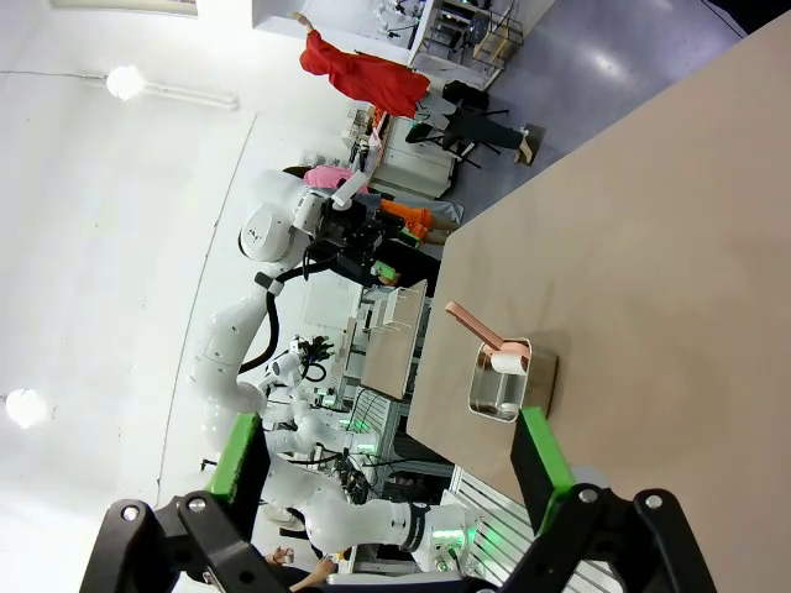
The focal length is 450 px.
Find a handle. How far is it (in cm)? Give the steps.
Pixel: (465, 318)
Endpoints: (448, 304), (500, 347)
Apparent size = √((500 - 448)² + (347 - 304)²) = 67 px
True size ≈ 10.6 cm
Depth = focal length × true size / apparent size = 450 × 10.6 / 67 = 71.2 cm
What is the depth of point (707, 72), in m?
0.415
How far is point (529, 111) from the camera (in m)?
2.927
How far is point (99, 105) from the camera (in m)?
4.573
